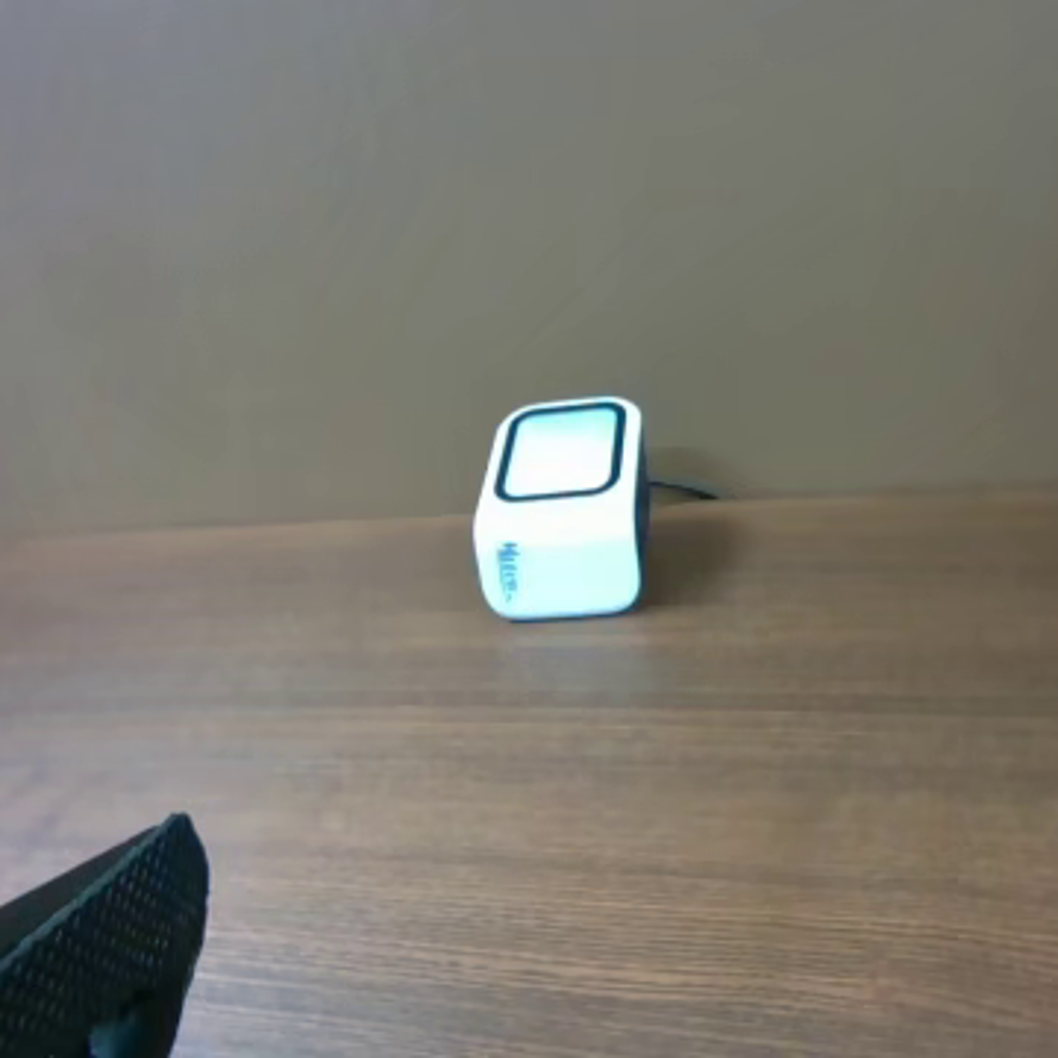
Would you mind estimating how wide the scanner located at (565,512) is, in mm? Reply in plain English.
Maybe 94 mm.

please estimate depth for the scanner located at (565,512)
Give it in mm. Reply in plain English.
Approximately 508 mm.

